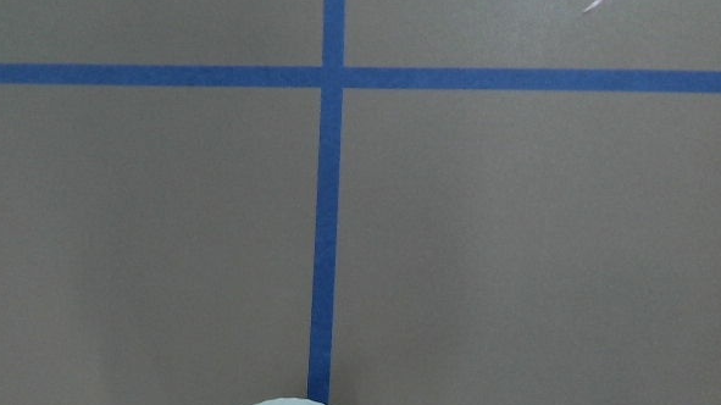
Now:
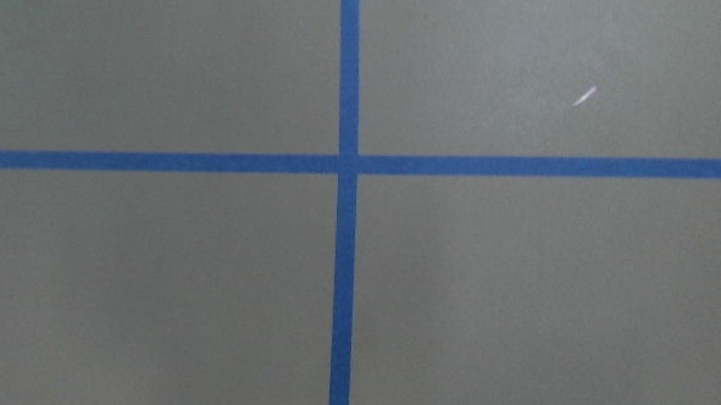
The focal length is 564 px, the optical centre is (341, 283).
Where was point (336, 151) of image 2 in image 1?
[318, 63]
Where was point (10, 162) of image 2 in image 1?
out of view
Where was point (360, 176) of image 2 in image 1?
[345, 90]
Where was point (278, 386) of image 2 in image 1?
[256, 318]
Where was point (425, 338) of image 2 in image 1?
[414, 268]
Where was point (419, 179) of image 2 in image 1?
[410, 94]
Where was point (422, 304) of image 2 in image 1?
[412, 231]
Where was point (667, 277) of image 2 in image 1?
[682, 202]
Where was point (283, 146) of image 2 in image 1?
[262, 57]
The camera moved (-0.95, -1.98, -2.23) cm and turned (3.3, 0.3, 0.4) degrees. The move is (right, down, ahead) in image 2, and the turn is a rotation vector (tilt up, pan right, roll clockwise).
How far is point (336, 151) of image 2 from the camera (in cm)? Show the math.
Same point in image 1: (318, 63)
Lens distortion: small
Without the rotation = (318, 63) rotated by (-3.3, -0.3, -0.4) degrees = (314, 100)
Parallax in y = 100 - 151 = -51 px
Pixels from centre = 100 - 283 = -183 px
Depth = (focal length * move down - pixels from centre * move ahead) / parallax = (564 * (-1.98) - (-183) * (-2.23)) / (-51) = (-1116.72 - 408.09) / (-51) = -1524.81 / (-51) = 29.9 cm
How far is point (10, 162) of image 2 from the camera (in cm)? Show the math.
Same point in image 1: out of view, so can't triangulate
Depth ~ 30.2 cm
